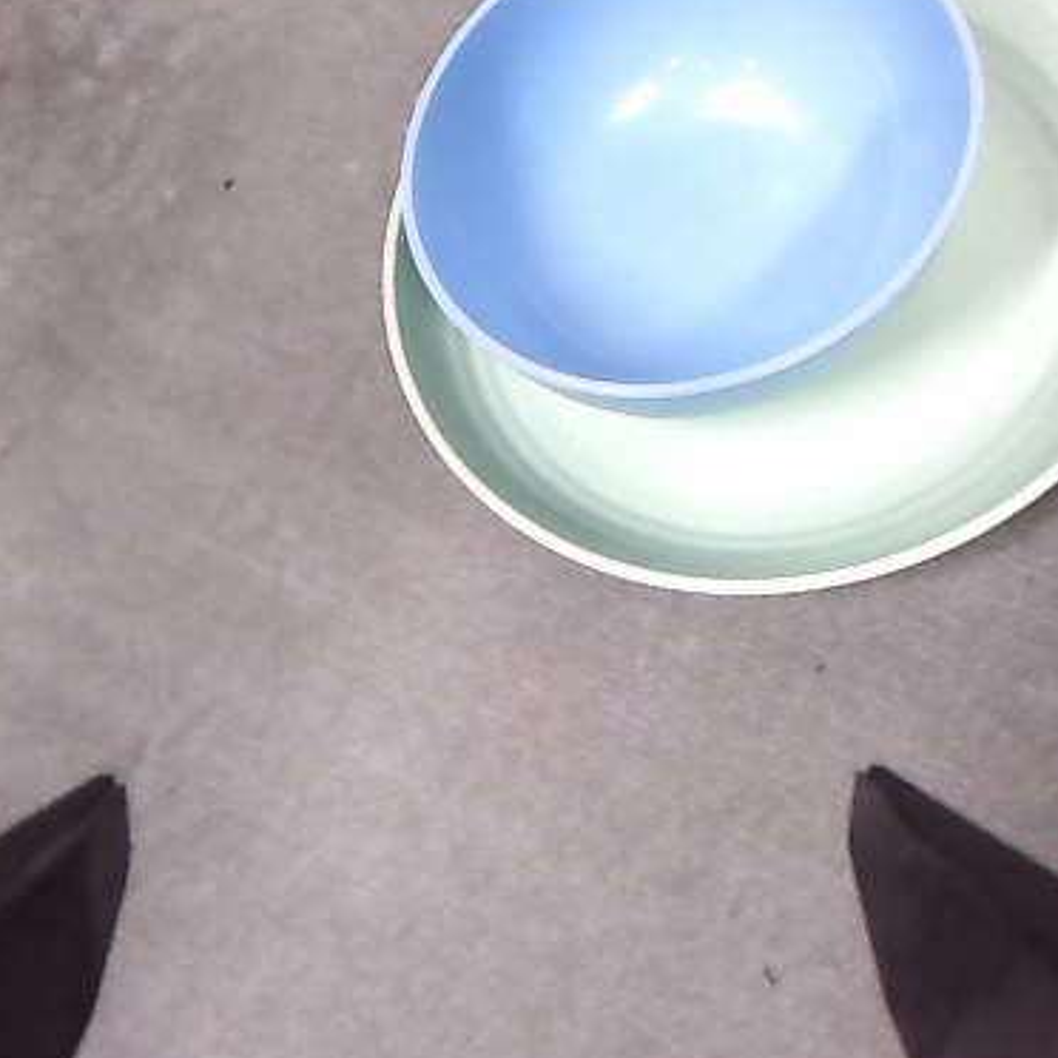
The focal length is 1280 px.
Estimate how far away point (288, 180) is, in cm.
40.5
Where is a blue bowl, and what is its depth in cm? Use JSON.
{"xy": [689, 146], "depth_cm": 37.4}
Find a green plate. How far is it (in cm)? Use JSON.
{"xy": [900, 445], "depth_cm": 32.0}
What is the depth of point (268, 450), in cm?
37.4
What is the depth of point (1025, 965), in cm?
8.9
